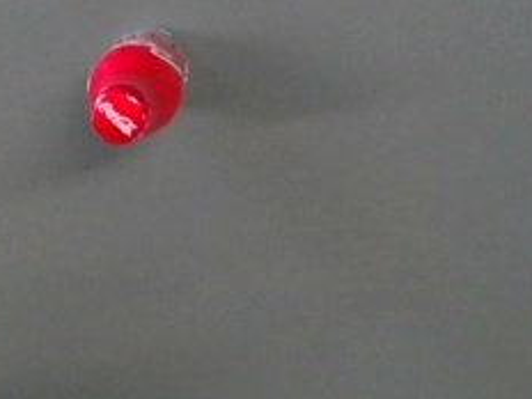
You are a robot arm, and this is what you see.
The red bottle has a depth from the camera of 45.2 cm.
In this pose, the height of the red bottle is 15.0 cm.
